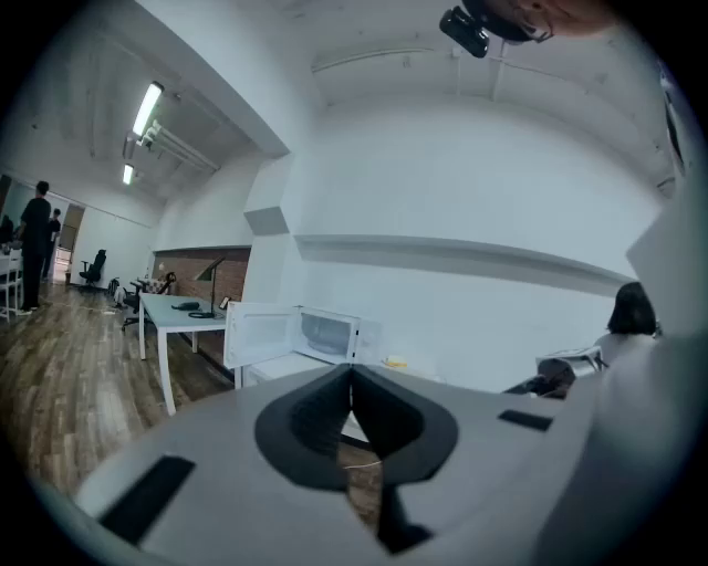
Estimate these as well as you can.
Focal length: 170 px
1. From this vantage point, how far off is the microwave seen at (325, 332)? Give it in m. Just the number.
0.844
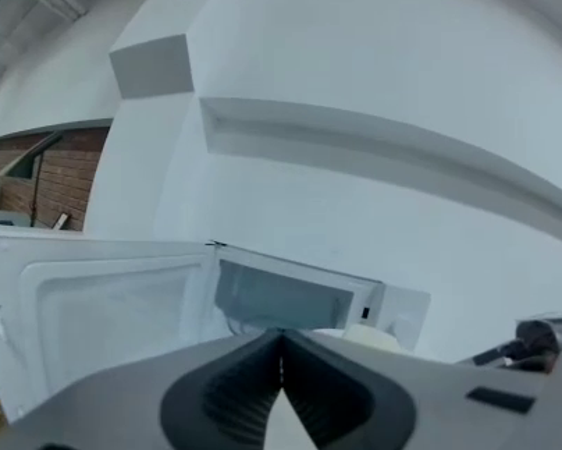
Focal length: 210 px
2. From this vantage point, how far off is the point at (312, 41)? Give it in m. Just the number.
0.625
